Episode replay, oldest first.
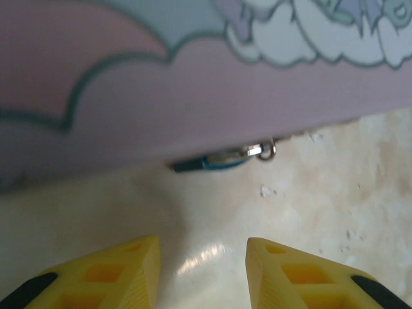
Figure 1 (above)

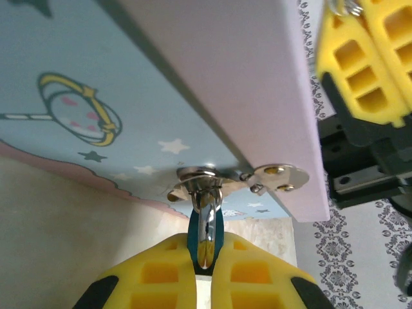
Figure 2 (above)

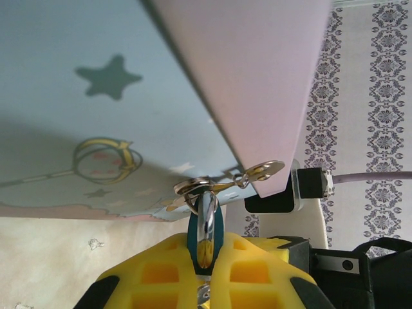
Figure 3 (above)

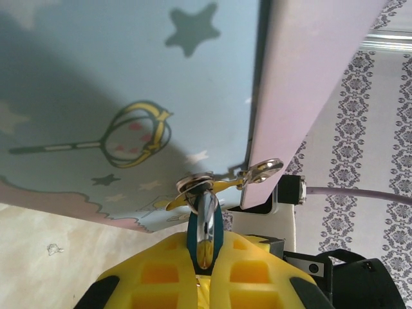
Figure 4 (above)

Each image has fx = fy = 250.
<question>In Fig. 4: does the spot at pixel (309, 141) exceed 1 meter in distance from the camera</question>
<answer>no</answer>
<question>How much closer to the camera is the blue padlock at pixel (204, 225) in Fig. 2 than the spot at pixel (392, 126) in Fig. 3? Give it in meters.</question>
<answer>0.495</answer>
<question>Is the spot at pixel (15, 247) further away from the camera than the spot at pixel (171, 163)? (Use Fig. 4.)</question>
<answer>yes</answer>
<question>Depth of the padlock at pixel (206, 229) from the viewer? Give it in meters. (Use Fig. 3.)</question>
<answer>0.074</answer>
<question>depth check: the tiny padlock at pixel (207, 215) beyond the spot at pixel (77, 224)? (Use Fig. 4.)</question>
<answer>no</answer>
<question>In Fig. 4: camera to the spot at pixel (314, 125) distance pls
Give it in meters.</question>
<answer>0.653</answer>
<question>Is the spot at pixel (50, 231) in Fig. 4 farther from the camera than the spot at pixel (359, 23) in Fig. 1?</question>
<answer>yes</answer>
